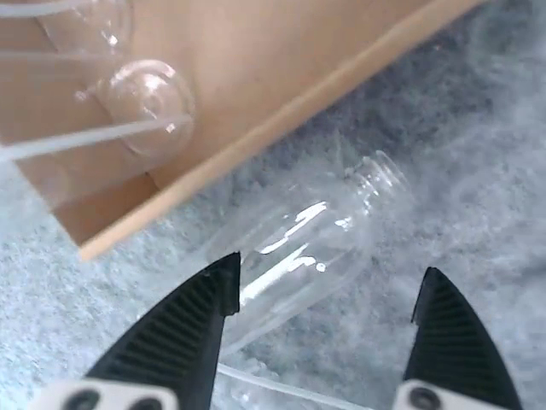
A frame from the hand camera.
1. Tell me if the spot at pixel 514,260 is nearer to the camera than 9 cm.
No.
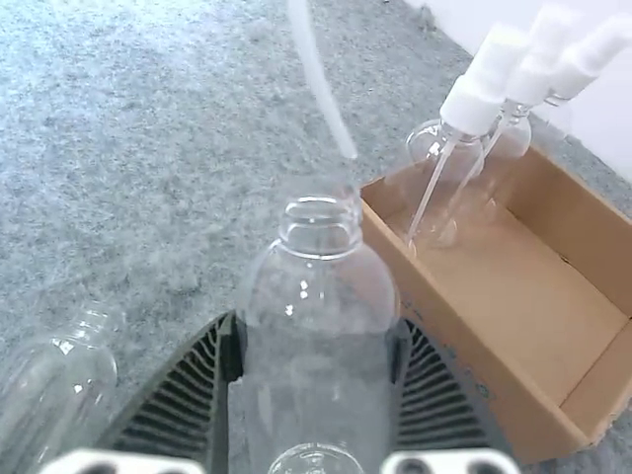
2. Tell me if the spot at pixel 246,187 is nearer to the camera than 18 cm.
No.
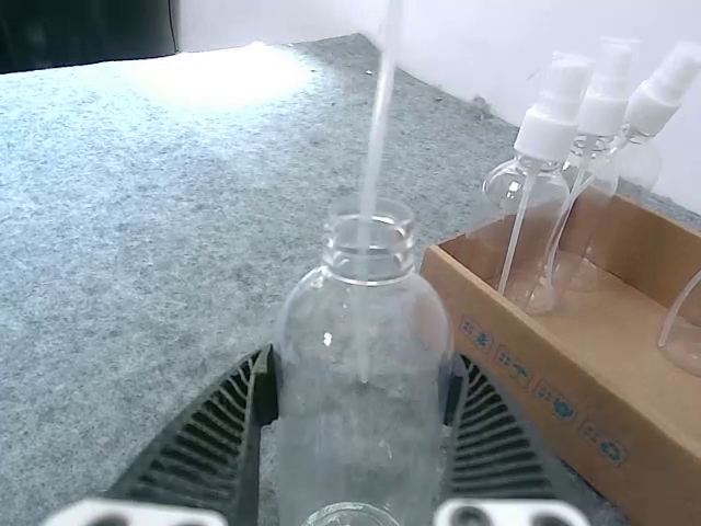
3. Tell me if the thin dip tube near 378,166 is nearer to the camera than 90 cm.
Yes.
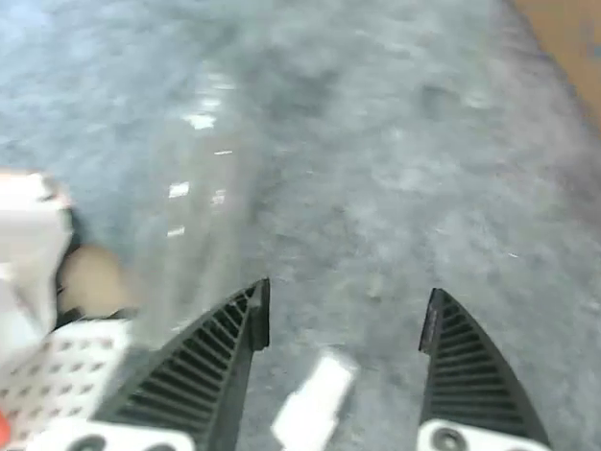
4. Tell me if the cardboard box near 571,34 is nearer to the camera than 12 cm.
No.
